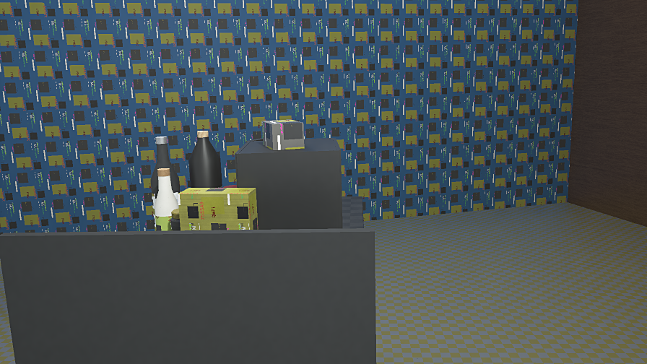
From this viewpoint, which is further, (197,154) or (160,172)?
(197,154)

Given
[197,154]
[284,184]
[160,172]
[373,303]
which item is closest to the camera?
[373,303]

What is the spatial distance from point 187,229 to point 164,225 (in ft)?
0.641

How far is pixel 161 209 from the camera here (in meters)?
1.351

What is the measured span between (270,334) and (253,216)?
1.170ft

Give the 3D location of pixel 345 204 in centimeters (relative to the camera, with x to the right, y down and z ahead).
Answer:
(7.9, 7.9, 194.2)

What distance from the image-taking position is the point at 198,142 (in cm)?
148.3

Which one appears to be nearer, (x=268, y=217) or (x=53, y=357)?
(x=53, y=357)

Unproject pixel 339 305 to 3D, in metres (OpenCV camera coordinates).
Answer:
(0.026, 0.200, 0.874)

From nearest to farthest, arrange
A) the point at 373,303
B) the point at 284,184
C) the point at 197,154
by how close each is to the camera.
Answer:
the point at 373,303 → the point at 284,184 → the point at 197,154

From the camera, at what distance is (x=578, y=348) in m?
2.469

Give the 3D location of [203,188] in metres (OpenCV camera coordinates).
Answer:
(-0.273, 0.016, 1.222)

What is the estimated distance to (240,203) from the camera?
1162 mm

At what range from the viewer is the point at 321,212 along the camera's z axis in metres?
1.241

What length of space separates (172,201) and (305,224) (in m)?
0.361

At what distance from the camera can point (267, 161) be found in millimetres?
1217

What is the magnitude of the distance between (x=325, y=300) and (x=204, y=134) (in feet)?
2.503

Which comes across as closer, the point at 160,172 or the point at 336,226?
the point at 336,226

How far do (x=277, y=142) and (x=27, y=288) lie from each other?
58.5 centimetres

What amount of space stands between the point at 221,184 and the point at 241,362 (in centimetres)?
69.5

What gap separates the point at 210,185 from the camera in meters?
1.482

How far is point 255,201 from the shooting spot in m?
1.211

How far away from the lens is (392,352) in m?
2.481
